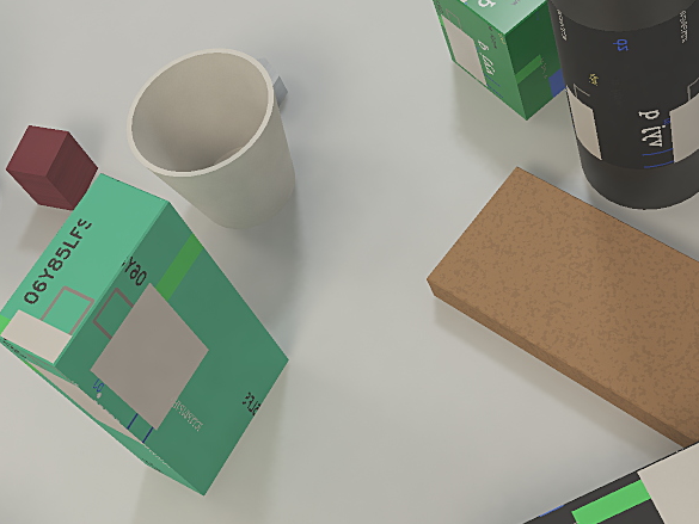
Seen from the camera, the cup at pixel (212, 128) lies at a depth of 28.9 inches.
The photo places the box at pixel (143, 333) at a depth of 21.8 inches.
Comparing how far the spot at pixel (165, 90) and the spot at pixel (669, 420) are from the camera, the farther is the spot at pixel (165, 90).
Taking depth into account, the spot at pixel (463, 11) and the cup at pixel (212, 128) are 6.5 inches apart.
